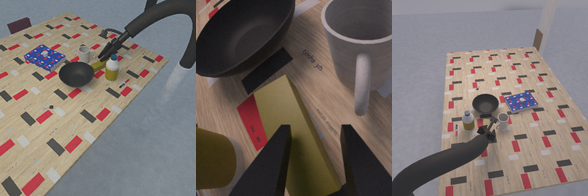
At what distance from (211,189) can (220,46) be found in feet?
0.736

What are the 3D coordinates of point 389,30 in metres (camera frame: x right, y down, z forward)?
(0.089, -0.065, 0.123)

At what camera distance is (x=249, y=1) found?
0.246m

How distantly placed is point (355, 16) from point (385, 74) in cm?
6.5

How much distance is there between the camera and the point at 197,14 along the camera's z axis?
0.444 m

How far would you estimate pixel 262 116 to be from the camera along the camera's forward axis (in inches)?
6.02

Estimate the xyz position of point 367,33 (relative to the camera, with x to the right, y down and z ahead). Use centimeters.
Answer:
(7.9, -7.2, 15.5)

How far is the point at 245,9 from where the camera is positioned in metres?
0.255

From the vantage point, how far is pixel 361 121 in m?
0.147

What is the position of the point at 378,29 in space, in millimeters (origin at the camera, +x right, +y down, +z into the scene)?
(85, -72, 138)

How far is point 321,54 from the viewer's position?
0.192m

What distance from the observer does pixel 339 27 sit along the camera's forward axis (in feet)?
0.475

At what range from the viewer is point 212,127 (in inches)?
8.48

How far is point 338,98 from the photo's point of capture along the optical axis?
6.46 inches
